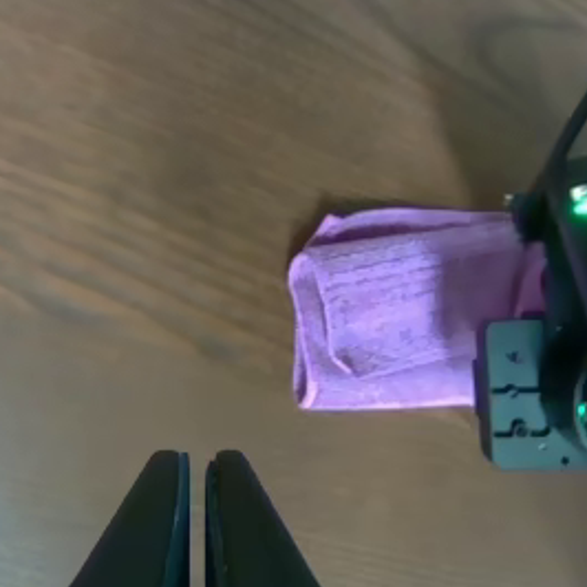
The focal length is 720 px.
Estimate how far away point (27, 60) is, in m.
0.379
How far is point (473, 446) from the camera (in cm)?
43.3
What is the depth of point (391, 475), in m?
0.414
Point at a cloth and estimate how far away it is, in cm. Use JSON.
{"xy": [404, 274], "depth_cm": 41.9}
